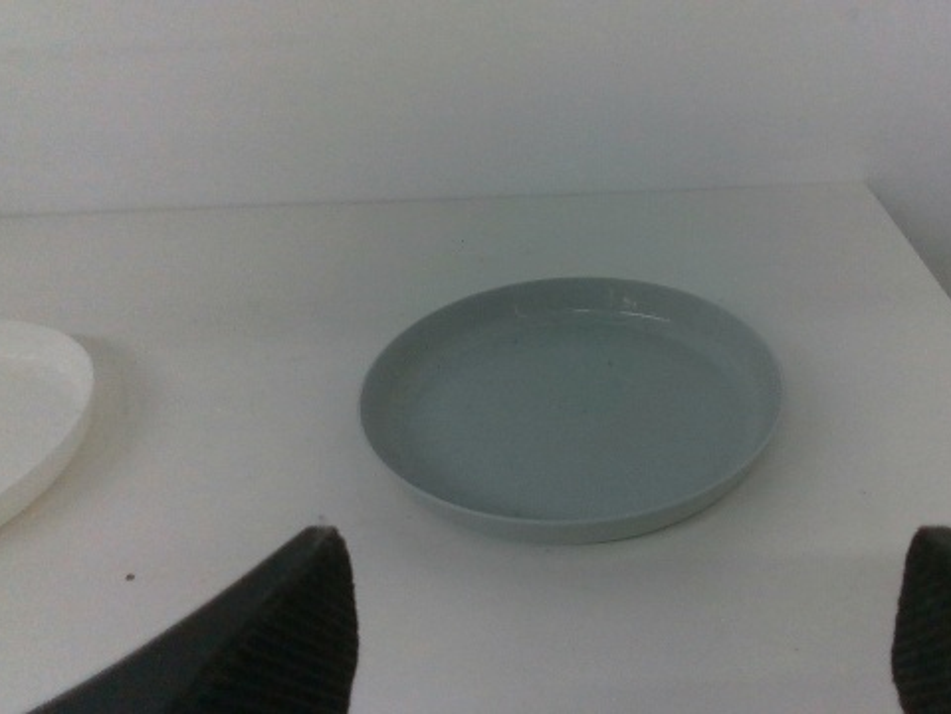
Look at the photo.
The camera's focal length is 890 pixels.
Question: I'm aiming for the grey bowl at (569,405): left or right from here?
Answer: Left

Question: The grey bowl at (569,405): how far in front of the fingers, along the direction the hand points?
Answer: 0.272 meters

